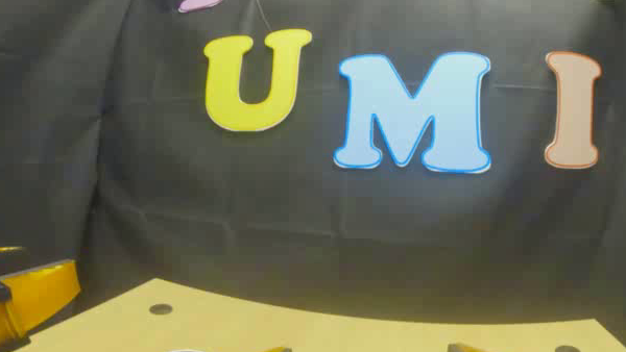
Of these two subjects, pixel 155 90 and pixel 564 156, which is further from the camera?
pixel 155 90

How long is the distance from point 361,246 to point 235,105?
52.5 centimetres

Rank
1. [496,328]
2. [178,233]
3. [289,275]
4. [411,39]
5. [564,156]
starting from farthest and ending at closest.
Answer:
[178,233] → [289,275] → [411,39] → [564,156] → [496,328]

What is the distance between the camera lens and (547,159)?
0.625m

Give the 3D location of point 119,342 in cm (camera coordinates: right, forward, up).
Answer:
(-37.2, 46.7, -32.4)

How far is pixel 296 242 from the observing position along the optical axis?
0.811 meters

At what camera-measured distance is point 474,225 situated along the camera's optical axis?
0.678 m

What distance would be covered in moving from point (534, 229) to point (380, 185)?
0.381 metres

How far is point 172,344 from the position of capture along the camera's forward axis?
49.7 cm

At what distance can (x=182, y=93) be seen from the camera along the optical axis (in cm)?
91.6

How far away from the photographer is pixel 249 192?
2.784ft

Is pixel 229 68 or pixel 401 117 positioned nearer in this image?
pixel 401 117

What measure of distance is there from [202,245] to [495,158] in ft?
2.591

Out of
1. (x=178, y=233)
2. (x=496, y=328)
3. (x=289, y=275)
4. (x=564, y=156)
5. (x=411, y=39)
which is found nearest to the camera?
(x=496, y=328)

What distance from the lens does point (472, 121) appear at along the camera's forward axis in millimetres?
683

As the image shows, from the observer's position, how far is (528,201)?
63.9 centimetres

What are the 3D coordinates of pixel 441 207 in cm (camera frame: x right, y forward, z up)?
(28.4, 70.3, -7.9)

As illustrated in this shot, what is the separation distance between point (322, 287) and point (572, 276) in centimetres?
62.6

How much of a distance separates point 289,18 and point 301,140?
395 mm

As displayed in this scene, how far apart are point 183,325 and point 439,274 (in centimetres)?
57.6

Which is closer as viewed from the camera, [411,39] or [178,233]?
[411,39]

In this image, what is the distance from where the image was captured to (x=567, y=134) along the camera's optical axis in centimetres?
60.6

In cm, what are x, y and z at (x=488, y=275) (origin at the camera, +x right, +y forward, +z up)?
(39.8, 66.4, -26.0)
